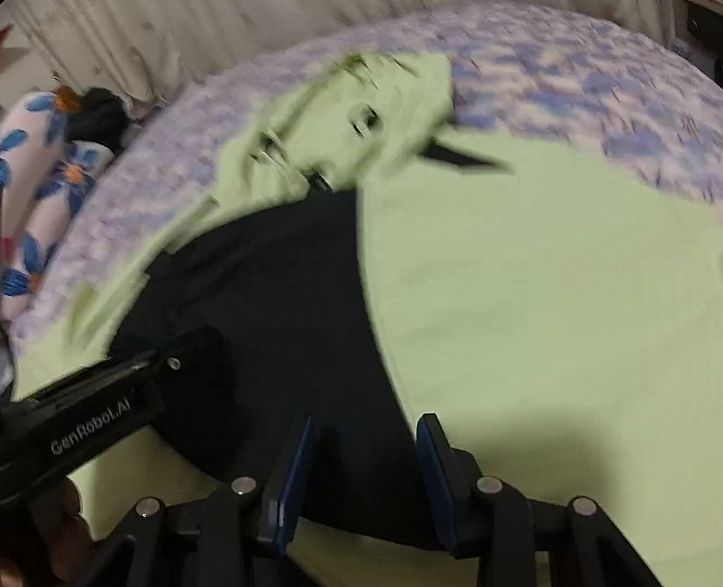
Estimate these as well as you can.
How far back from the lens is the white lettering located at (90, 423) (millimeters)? 72 mm
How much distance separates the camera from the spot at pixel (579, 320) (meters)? 0.129 m
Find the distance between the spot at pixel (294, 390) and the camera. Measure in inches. 5.8 in
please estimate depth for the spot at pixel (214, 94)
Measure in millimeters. 681 mm
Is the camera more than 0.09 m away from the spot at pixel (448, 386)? Yes
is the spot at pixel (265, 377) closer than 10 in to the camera Yes
